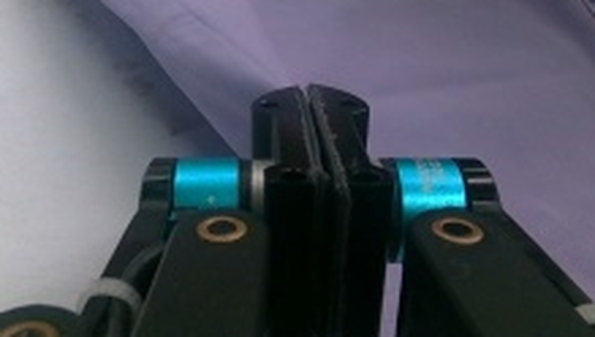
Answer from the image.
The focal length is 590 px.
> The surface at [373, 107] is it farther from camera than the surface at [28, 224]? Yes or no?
yes
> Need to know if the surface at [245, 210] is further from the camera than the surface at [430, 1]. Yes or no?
no
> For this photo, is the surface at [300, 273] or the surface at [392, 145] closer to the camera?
the surface at [300, 273]
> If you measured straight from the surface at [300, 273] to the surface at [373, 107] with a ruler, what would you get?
109 mm
